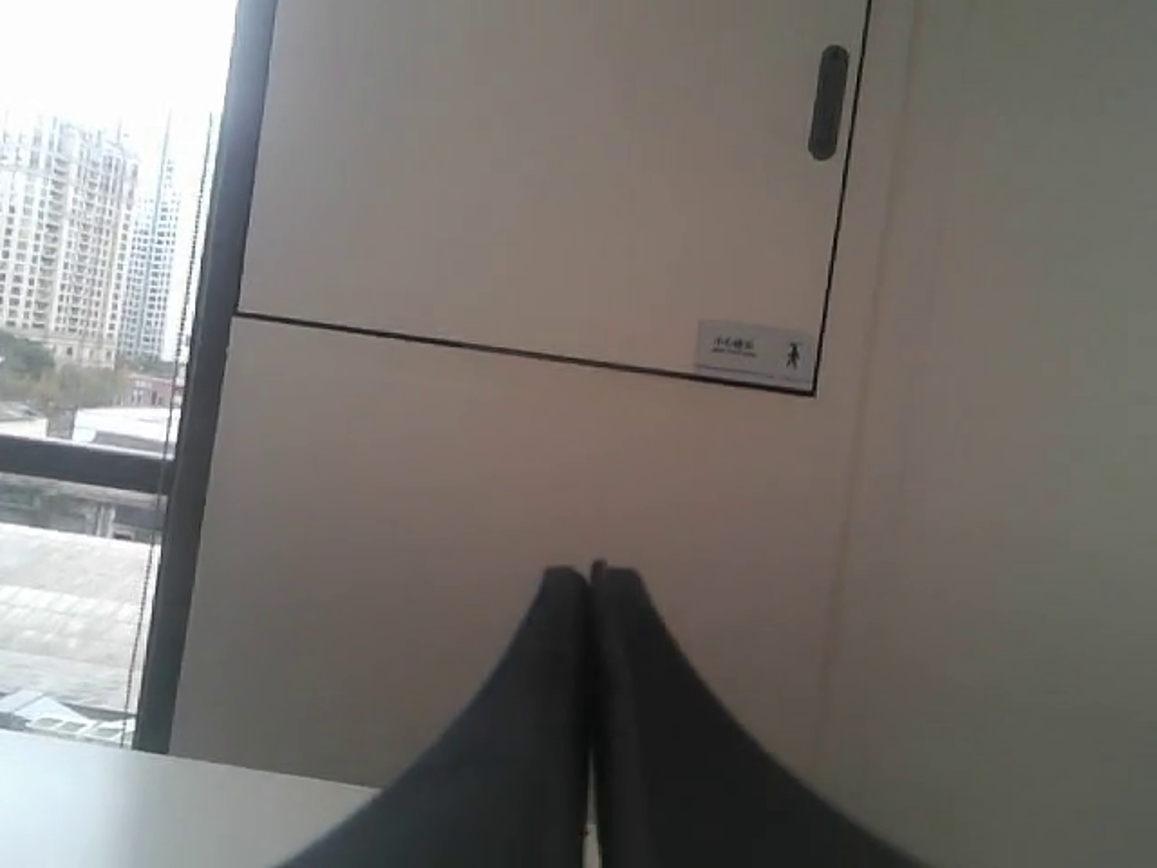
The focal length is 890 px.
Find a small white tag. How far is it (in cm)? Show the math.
Pixel: (733, 351)
Endpoints: (696, 346), (814, 362)
Span in pixels = √((814 − 696)² + (362 − 346)²) = 119 px
True span ≈ 13.7 cm
Distance = focal length × true span ÷ span in pixels = 890 × 13.7 ÷ 119 = 102.5 cm
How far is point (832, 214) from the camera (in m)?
1.04
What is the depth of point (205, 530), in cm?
114.4
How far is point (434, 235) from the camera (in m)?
1.10
